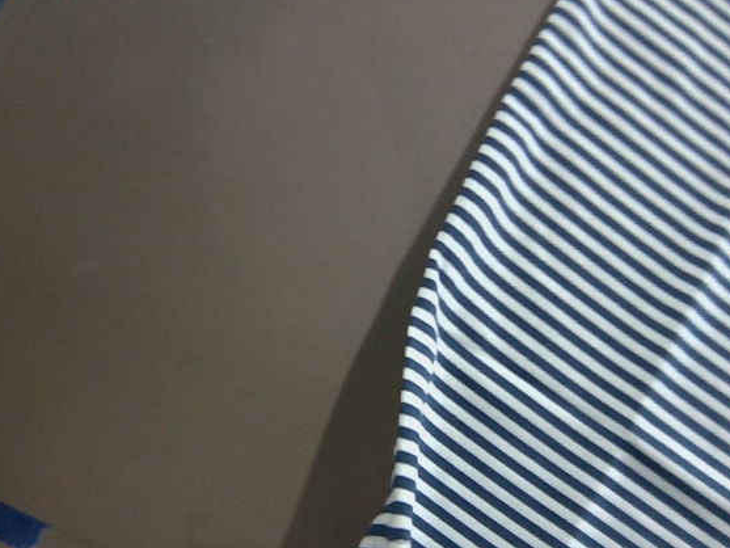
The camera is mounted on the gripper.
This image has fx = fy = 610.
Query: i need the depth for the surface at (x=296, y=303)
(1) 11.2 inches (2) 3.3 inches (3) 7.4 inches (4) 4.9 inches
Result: 3
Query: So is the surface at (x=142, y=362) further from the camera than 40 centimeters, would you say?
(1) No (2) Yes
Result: 1
